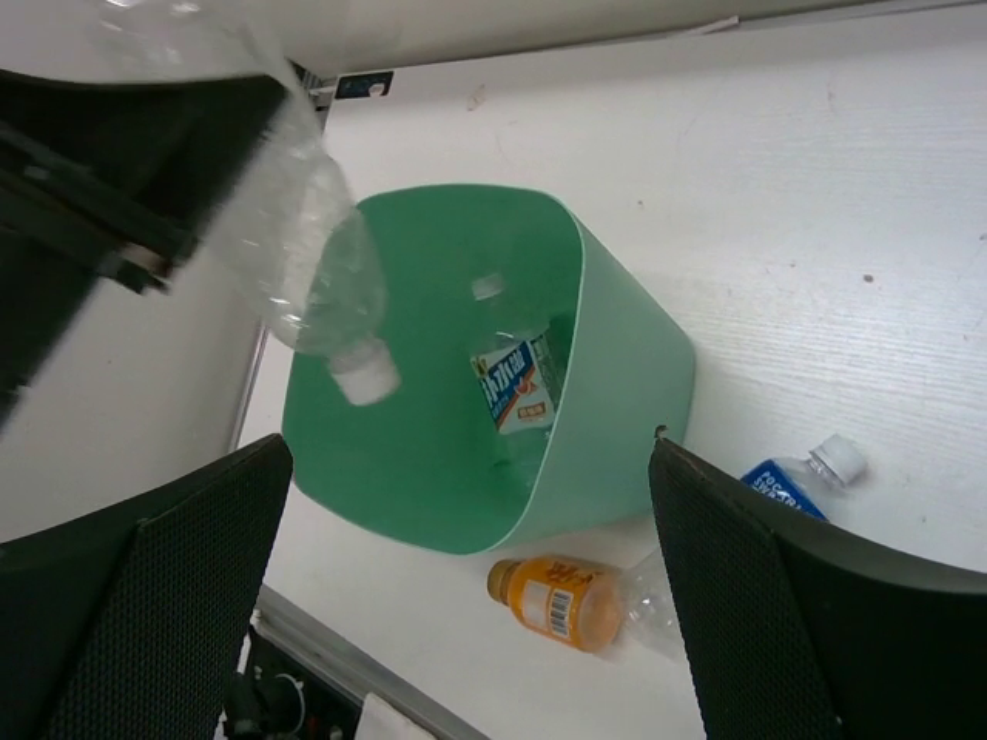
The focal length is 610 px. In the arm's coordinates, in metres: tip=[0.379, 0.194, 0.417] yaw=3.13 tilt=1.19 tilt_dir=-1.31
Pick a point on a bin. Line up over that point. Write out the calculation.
Bin: pixel (625, 364)
Spot straight below the gripper: (764, 496)
Error right in the picture ~ -0.038 m
Error up in the picture ~ 0.071 m
Picture right, in the arm's axes = (cos(yaw), sin(yaw)) = (cos(3.13), sin(3.13)) = (-1.000, 0.012)
Picture up, in the arm's axes = (-sin(yaw), cos(yaw)) = (-0.012, -1.000)
Move = error right * picture right + error up * picture up = -0.038 * (-1.000, 0.012) + 0.071 * (-0.012, -1.000) = (0.037, -0.071) m
Target = tip + move = (0.379, 0.194) + (0.037, -0.071) = (0.416, 0.123) m
Distance to move = sqrt(0.037**2 + (-0.071)**2) = 0.080 m
Lined up before the move (within 0.02 m)? 0.080 >= 0.02, so no
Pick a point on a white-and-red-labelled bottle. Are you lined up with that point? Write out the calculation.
White-and-red-labelled bottle: pixel (517, 386)
Spot straight below the gripper: (764, 496)
Error right in the picture ~ -0.161 m
Error up in the picture ~ 0.086 m
Picture right, in the arm's axes = (cos(yaw), sin(yaw)) = (cos(3.13), sin(3.13)) = (-1.000, 0.012)
Picture up, in the arm's axes = (-sin(yaw), cos(yaw)) = (-0.012, -1.000)
Move = error right * picture right + error up * picture up = -0.161 * (-1.000, 0.012) + 0.086 * (-0.012, -1.000) = (0.160, -0.088) m
Target = tip + move = (0.379, 0.194) + (0.160, -0.088) = (0.539, 0.106) m
Distance to move = sqrt(0.160**2 + (-0.088)**2) = 0.183 m
Lined up (within 0.02 m)? 0.183 >= 0.02, so no
